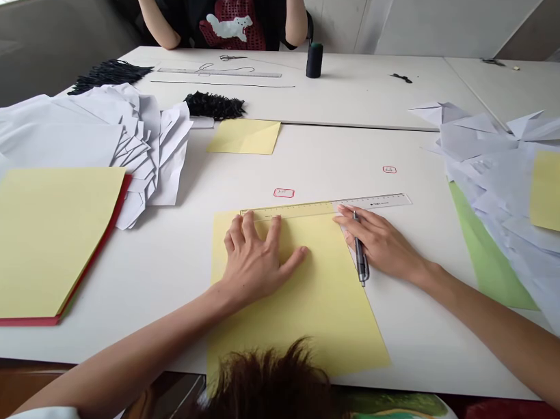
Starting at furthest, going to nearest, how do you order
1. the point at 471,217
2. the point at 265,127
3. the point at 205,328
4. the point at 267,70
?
the point at 267,70, the point at 265,127, the point at 471,217, the point at 205,328

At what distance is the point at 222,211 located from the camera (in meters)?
0.389

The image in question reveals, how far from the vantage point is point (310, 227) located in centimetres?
36.5

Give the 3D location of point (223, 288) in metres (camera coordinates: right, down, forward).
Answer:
(-0.067, 0.125, 0.278)

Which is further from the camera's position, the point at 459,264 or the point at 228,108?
the point at 228,108

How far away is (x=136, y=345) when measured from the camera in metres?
0.254

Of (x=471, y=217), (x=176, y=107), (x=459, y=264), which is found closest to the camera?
(x=459, y=264)

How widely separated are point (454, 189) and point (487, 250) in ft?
0.503

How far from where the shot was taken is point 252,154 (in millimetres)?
468

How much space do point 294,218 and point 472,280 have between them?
0.293 m

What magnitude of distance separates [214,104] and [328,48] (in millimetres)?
1389

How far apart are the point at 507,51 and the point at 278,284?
2.406 m

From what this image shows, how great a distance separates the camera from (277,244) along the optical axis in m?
0.323

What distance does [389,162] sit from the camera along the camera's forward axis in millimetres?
445

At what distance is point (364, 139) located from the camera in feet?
1.600

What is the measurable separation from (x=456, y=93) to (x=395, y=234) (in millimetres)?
651

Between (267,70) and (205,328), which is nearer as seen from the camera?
(205,328)

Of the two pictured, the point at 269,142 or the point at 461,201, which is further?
the point at 269,142

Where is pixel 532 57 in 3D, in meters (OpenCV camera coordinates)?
(1.757, -1.407, 1.260)

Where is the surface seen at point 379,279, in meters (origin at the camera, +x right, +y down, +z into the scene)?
(0.148, 0.135, 0.319)

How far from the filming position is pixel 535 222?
0.331 meters

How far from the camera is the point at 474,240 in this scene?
0.341m

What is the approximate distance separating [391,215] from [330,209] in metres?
0.111
